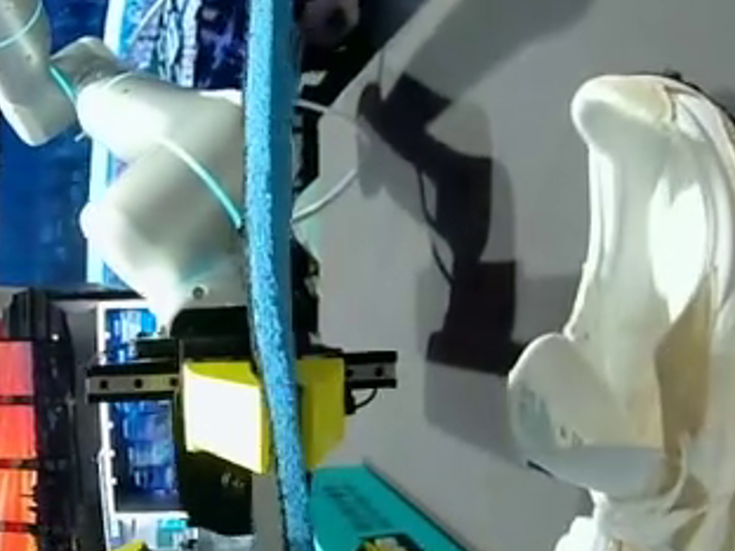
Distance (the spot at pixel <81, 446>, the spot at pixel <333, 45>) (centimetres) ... 572
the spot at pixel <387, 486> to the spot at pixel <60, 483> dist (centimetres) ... 668
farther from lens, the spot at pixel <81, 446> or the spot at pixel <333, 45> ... spot at pixel <81, 446>
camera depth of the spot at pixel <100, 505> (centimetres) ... 545
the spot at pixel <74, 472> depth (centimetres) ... 541
